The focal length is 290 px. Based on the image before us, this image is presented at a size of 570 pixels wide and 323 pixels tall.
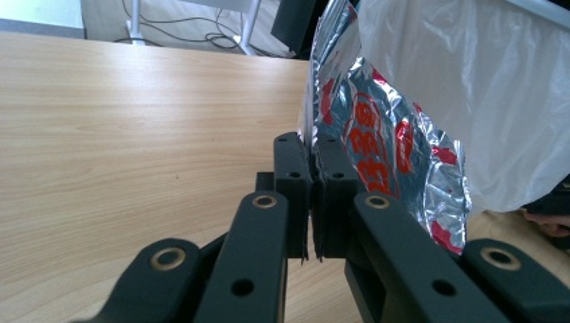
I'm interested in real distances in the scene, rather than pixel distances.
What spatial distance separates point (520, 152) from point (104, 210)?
0.34 meters

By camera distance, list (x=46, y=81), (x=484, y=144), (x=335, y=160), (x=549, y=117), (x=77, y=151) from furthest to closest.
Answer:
(x=46, y=81)
(x=77, y=151)
(x=484, y=144)
(x=549, y=117)
(x=335, y=160)

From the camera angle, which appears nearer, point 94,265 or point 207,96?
point 94,265

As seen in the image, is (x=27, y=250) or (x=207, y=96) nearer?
(x=27, y=250)

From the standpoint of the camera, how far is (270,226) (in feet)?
0.22

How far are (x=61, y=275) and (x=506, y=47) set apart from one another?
351 millimetres

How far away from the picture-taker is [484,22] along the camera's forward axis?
20.7 centimetres

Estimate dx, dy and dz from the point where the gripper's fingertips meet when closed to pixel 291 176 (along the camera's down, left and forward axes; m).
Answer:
(0.003, 0.008, -0.022)

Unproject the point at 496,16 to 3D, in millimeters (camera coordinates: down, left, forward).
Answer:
(-101, -148, 202)

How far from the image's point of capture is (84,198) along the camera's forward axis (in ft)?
0.82

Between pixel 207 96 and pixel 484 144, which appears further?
pixel 207 96

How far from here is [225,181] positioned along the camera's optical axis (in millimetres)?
323

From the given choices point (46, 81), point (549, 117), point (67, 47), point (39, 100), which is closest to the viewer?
point (549, 117)

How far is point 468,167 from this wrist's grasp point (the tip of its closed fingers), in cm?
18.9

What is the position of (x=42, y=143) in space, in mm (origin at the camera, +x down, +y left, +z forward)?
(-18, 231, 275)

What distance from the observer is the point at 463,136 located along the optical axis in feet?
0.75

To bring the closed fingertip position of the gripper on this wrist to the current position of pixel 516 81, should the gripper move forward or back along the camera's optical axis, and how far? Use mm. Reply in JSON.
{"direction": "forward", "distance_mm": 93}

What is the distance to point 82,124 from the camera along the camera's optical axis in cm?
30.9

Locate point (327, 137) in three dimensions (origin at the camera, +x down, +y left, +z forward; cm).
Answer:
(-0.9, -1.7, 11.6)

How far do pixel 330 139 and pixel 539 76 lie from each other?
185 mm

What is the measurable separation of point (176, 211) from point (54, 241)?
0.09 m

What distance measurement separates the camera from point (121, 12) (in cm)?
190.5

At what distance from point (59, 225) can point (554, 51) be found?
37.7cm

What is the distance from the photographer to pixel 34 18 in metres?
1.35

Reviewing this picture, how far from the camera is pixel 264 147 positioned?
1.279ft

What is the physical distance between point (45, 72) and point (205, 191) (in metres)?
0.25

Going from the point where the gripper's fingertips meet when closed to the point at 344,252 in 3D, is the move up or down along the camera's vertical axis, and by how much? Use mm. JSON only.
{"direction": "down", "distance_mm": 26}
